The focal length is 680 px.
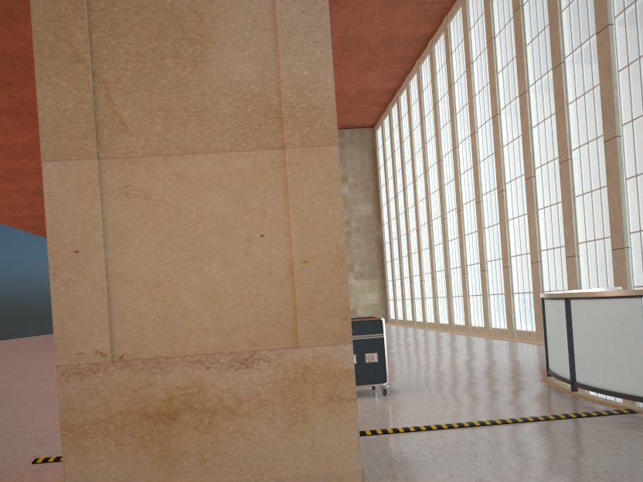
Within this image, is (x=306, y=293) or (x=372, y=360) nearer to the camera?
(x=306, y=293)

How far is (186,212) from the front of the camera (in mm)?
7043

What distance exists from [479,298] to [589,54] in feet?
50.8

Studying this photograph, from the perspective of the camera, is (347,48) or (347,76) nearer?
(347,48)

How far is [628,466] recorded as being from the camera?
22.7 feet

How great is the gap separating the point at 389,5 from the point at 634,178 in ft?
66.4

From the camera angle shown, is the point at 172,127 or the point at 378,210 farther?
the point at 378,210

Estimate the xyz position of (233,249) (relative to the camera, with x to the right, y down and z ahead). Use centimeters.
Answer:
(-91, 9, 705)

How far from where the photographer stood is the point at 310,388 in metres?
6.96

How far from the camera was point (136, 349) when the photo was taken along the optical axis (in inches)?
270

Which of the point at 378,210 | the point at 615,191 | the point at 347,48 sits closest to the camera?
the point at 615,191

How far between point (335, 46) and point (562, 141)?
20.4 m

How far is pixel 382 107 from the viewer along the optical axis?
56.8m

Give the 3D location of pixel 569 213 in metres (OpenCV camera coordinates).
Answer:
(9.03, -0.97, 25.31)

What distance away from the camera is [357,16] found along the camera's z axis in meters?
38.6

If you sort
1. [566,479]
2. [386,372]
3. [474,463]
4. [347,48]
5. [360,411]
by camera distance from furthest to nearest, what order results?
[347,48] → [386,372] → [360,411] → [474,463] → [566,479]

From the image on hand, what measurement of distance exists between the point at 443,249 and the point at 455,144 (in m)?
6.80

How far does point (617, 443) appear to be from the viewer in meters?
7.95

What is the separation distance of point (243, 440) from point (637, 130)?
60.3ft

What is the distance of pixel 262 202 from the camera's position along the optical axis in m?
7.13

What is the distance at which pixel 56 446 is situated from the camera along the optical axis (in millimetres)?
10128

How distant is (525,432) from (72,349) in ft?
19.1

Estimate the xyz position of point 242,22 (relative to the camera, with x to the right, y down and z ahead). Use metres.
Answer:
(-0.82, -2.25, 7.29)
